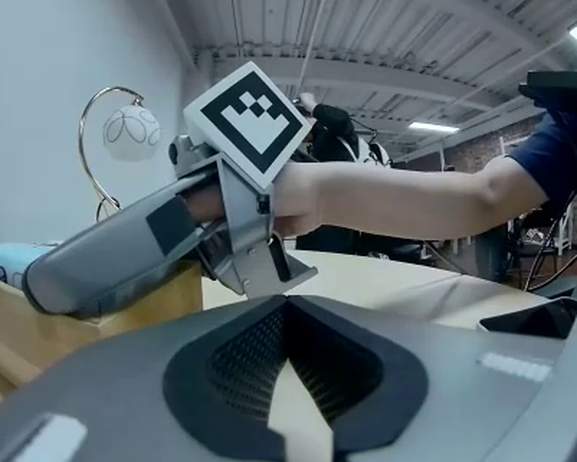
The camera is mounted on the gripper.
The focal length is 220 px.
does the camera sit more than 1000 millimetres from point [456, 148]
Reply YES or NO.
YES
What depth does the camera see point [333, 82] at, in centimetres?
Estimated at 193.5 centimetres.
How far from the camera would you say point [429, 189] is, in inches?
Somewhere near 7.9 inches.
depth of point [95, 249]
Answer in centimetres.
Roughly 7.4 centimetres from the viewpoint.
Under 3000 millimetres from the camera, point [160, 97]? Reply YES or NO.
YES
